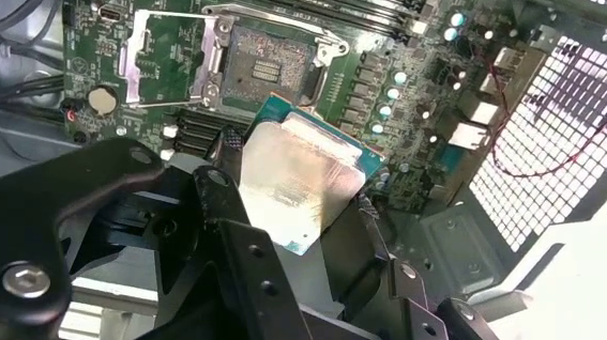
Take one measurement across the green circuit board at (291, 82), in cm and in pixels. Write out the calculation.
True span ≈ 29.0 cm
Endpoints: (65, 82), (466, 82)
Apparent span = 466 − 65 = 401 px
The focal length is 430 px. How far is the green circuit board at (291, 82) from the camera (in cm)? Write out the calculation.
Depth = focal length × true span ÷ apparent span = 430 × 29.0 ÷ 401 = 31.1 cm
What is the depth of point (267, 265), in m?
0.084
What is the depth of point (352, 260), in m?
0.133
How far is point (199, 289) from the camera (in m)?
0.091
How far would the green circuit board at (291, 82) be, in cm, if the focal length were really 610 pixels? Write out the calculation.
Depth = focal length × true span ÷ apparent span = 610 × 29.0 ÷ 401 = 44.1 cm
